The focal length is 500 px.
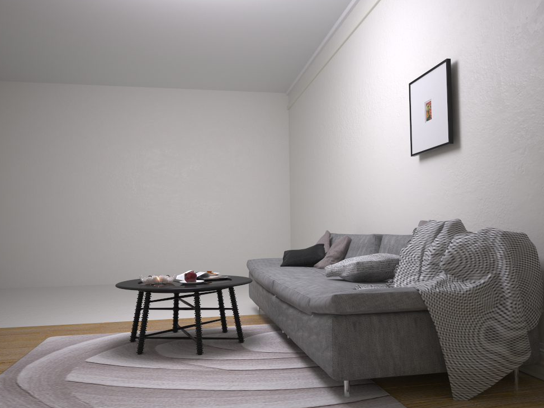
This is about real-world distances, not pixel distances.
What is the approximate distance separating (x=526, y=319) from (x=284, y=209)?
6.30 m

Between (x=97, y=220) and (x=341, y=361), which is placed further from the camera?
(x=97, y=220)

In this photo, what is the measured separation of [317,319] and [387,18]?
3.09 m

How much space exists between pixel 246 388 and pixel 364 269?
1.02 m

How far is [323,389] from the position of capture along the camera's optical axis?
7.80 feet

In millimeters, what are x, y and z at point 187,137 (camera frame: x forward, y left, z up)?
(8341, 1409, 1106)

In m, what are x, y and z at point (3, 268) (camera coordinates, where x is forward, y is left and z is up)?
(7.74, 4.11, -0.99)

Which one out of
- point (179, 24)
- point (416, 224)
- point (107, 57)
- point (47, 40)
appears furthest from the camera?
point (107, 57)

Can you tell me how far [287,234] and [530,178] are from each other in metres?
6.10

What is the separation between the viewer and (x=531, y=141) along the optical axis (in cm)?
257

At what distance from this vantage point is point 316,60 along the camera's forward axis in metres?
6.83

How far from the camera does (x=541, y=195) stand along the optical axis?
98.3 inches

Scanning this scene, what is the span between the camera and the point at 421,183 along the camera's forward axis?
12.4 feet

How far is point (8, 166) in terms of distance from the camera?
784 cm

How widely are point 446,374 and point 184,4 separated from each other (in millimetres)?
4457

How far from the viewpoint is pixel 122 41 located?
631 cm

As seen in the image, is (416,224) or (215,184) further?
(215,184)

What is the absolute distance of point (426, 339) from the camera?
7.50 feet

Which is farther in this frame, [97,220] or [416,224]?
[97,220]

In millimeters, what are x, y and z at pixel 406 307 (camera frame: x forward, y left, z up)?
(2229, -611, -472)

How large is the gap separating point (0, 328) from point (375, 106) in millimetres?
3869

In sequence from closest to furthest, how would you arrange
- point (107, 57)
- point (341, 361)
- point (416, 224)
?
point (341, 361) → point (416, 224) → point (107, 57)

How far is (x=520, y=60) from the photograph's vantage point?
266 cm
